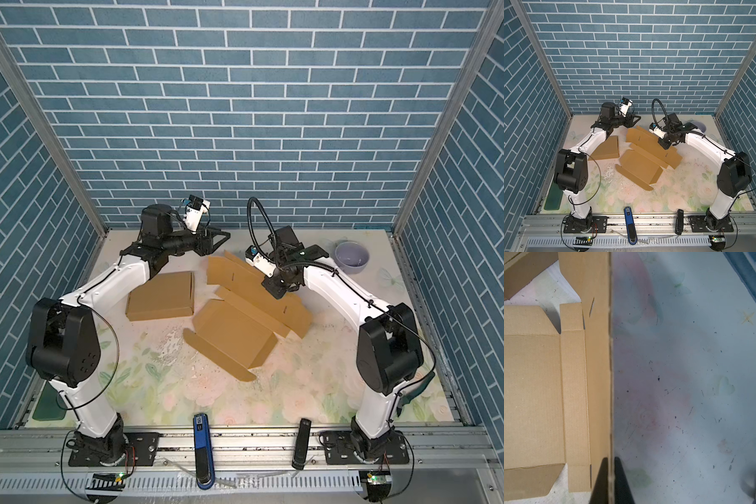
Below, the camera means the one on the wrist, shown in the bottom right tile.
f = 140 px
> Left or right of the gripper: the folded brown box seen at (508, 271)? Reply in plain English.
With the gripper as reference, the folded brown box seen at (508, 271) sits to the left.
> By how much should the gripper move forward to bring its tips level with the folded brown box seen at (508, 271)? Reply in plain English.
The approach-axis offset between the TCP and the folded brown box seen at (508, 271) is 7.2 in.
